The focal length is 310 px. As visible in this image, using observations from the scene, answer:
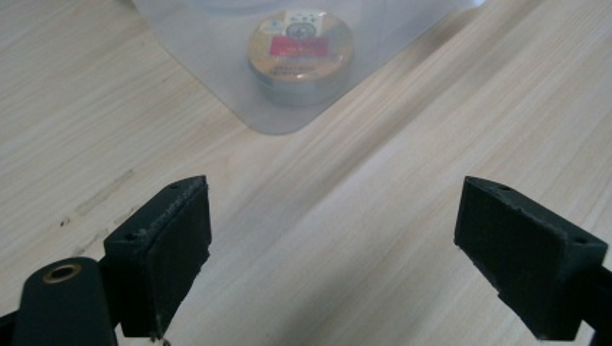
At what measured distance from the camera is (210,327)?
0.154 m

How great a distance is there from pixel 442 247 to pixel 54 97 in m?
0.292

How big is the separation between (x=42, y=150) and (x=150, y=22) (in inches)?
5.43

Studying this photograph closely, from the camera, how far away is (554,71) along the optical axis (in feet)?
0.688

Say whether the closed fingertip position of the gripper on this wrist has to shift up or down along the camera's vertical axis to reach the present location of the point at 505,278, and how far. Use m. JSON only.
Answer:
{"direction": "down", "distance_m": 0.019}

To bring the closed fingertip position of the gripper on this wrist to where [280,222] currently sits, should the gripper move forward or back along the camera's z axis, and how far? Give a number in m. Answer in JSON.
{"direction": "forward", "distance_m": 0.063}

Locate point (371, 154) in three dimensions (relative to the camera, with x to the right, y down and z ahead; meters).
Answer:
(0.040, -0.011, 0.191)

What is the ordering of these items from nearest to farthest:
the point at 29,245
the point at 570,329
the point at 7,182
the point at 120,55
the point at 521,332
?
the point at 570,329 → the point at 521,332 → the point at 29,245 → the point at 7,182 → the point at 120,55

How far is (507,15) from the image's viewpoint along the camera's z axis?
240 millimetres

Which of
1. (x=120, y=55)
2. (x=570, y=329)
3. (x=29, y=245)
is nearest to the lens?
(x=570, y=329)

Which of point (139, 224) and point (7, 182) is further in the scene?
point (7, 182)

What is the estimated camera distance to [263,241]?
0.564 ft

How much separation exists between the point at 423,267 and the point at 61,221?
8.29 inches

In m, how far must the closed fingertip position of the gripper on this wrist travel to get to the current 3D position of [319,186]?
0.071

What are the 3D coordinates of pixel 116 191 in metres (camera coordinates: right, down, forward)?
(-0.119, 0.011, 0.195)

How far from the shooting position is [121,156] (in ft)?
0.678

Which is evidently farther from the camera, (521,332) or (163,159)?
(163,159)

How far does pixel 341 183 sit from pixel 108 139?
0.532 ft

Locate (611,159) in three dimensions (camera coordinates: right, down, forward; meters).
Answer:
(0.173, -0.008, 0.177)

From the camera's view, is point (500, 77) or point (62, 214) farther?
point (500, 77)

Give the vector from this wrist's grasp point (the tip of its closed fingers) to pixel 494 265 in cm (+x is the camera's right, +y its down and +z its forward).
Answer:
(4.0, 1.7, -3.2)

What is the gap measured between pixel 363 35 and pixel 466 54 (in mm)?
77

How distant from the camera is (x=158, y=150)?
20.6cm

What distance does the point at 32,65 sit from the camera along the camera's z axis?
0.849 feet

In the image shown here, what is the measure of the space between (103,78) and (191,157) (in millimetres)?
115

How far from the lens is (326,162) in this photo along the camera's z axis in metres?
0.192

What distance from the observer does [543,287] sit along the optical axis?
2.66 inches
